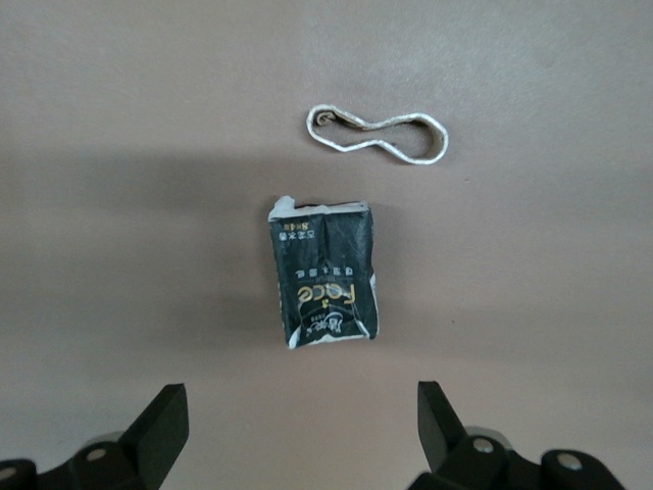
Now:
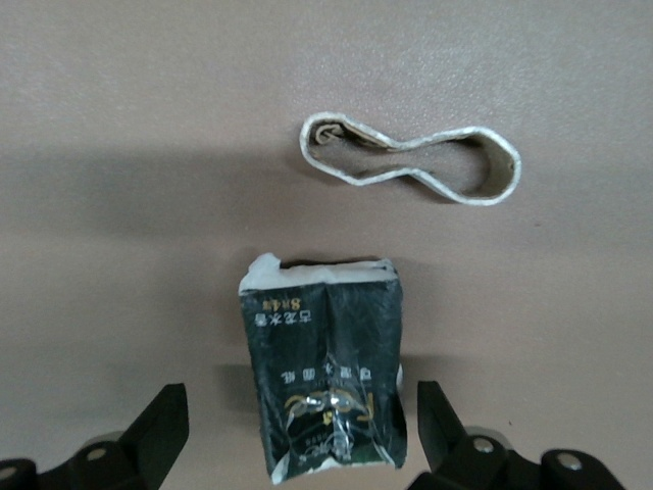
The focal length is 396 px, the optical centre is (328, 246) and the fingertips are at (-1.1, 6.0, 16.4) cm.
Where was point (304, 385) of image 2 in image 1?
[310, 279]
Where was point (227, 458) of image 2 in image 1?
[257, 345]
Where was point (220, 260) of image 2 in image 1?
[254, 204]
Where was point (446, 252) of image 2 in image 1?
[404, 198]
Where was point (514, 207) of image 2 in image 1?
[450, 167]
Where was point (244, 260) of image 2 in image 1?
[270, 203]
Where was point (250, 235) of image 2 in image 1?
[273, 187]
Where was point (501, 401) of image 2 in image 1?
[446, 305]
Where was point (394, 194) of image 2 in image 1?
[369, 158]
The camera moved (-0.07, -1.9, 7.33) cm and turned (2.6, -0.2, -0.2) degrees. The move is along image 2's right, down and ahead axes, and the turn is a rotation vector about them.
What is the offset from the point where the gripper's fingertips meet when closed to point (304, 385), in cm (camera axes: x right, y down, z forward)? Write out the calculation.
In image 1: (310, 279)
Lens distortion: small
Without the rotation = (310, 279) rotated by (-2.6, 0.2, 0.2) degrees = (311, 297)
Shift in y = 297 - 385 = -88 px
Pixels from centre = 297 - 246 = 51 px
Depth = (focal length * move down - pixels from centre * move ahead) / shift = (396 * (-1.9) - 51 * 7.33) / (-88) = (-752.4 - 373.83) / (-88) = -1126.23 / (-88) = 12.8 cm
Right of the camera = (x - centre x) * depth / focal length = (304 - 328) * 12.8 / 396 = -0.8 cm
Down from the camera = (y - centre y) * depth / focal length = (385 - 246) * 12.8 / 396 = 4.5 cm
Offset = (right, down, depth) - fingertips = (-0.8, 4.5, 12.8) - (-1.1, 6.0, 16.4) = (0.3, -1.5, -3.6) cm
Is that point where the fingertips would close? no
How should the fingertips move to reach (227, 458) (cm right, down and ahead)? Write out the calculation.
In image 1: (257, 345)
Lens distortion: small
Without the rotation = (257, 345) rotated by (-2.6, 0.2, 0.2) degrees = (257, 364)
Shift in y = 364 - 458 = -94 px
Pixels from centre = 364 - 246 = 118 px
Depth = (focal length * move down - pixels from centre * move ahead) / shift = (396 * (-1.9) - 118 * 7.33) / (-94) = (-752.4 - 864.94) / (-94) = -1617.34 / (-94) = 17.2 cm
Right of the camera = (x - centre x) * depth / focal length = (227 - 328) * 17.2 / 396 = -4.4 cm
Down from the camera = (y - centre y) * depth / focal length = (458 - 246) * 17.2 / 396 = 9.2 cm
Offset = (right, down, depth) - fingertips = (-4.4, 9.2, 17.2) - (-1.1, 6.0, 16.4) = (-3.3, 3.2, 0.8) cm
Is that point where the fingertips would close? no
